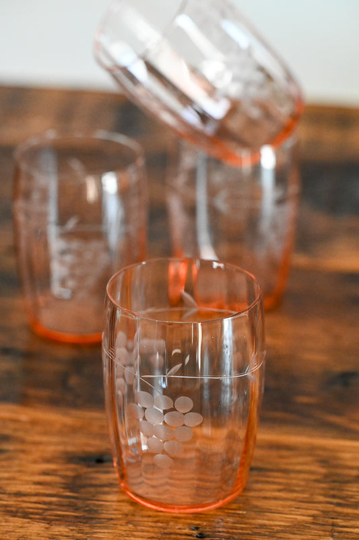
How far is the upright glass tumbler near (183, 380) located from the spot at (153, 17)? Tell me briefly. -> It's about 21.3 centimetres.
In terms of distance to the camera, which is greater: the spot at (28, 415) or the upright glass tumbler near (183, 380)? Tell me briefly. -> The spot at (28, 415).
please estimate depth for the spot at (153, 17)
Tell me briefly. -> The depth is 58.4 centimetres.
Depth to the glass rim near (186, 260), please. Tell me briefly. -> Maybe 51.0 centimetres.
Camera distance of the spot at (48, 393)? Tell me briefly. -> About 56.3 centimetres.
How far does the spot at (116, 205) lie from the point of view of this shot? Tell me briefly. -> Close to 60.7 centimetres.
